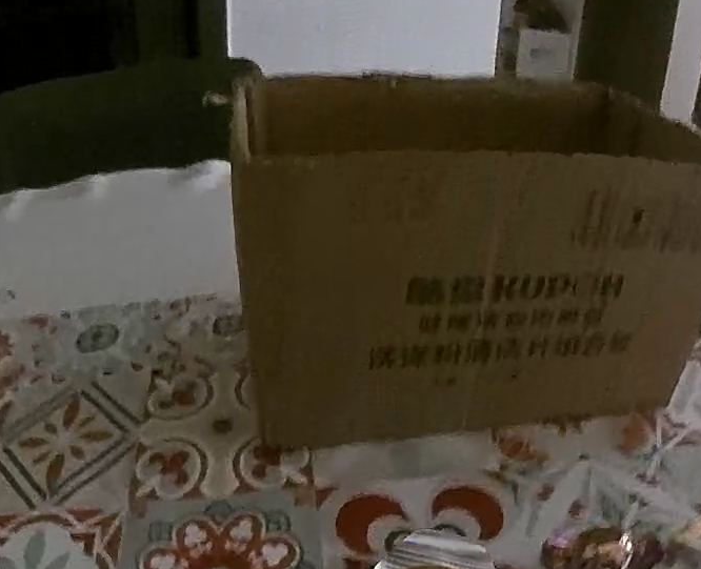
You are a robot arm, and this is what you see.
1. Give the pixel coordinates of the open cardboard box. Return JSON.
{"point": [478, 266]}
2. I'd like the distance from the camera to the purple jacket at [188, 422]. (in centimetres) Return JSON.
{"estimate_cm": null}
